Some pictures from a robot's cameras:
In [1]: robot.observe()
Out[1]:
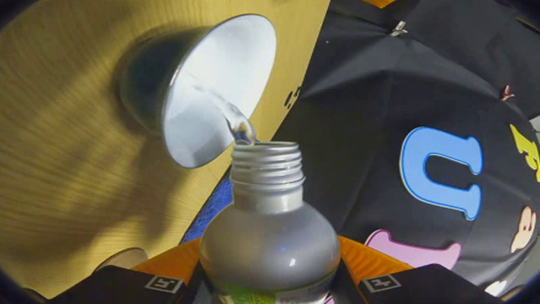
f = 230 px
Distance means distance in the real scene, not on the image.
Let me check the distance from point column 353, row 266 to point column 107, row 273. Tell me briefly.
Around 4.6 in.
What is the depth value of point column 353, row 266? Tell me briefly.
3.6 in from the camera.
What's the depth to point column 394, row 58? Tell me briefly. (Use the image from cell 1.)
Looks like 24.5 in.
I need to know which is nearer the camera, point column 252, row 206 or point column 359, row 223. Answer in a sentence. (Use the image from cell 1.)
Point column 252, row 206 is nearer the lens.
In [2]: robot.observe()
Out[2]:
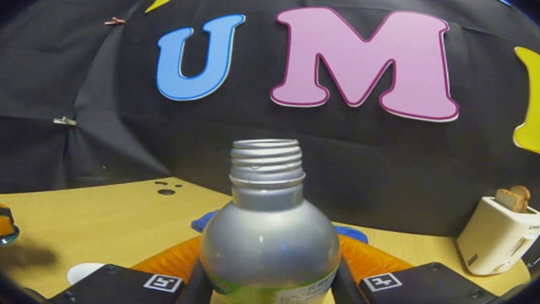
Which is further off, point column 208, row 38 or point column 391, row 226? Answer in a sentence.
Point column 208, row 38 is the more distant one.
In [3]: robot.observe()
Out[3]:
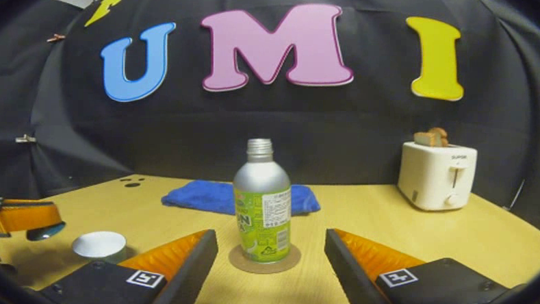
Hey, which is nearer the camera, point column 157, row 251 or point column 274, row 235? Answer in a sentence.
Point column 157, row 251 is nearer.
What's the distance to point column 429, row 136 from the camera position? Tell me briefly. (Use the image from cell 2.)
Maybe 15.3 in.
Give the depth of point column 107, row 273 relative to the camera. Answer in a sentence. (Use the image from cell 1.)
It's 2.5 in away.
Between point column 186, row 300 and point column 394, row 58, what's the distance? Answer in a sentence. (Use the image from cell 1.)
I get 33.1 in.
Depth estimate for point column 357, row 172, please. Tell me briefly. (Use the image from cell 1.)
Maybe 24.7 in.
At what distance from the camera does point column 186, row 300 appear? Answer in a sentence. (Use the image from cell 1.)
It's roughly 2.7 in from the lens.
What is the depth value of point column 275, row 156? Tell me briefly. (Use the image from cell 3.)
24.7 in, roughly.
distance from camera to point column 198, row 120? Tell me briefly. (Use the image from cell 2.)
Approximately 25.6 in.
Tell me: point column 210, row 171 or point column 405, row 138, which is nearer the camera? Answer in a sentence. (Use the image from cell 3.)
Point column 405, row 138 is the nearer one.
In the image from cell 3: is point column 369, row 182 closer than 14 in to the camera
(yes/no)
No
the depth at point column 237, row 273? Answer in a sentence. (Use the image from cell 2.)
That's 3.1 in.
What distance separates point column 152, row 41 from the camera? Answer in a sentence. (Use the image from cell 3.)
The camera is 23.3 in from point column 152, row 41.
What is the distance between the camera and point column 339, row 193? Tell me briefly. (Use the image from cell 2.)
Looks like 19.8 in.
